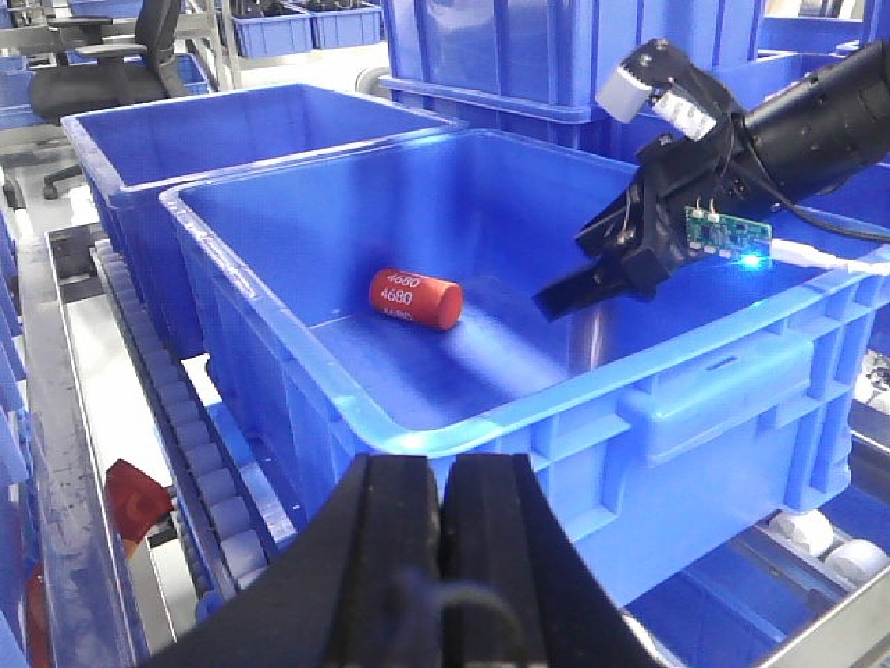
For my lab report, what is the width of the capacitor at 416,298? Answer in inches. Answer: roughly 1.7 inches
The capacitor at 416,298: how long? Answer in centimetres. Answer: About 9.4 centimetres.
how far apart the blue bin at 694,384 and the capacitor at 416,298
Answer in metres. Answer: approx 0.364 metres
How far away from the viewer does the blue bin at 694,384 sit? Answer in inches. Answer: Around 11.4 inches.
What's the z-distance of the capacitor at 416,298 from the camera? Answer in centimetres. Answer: 63.1 centimetres from the camera.
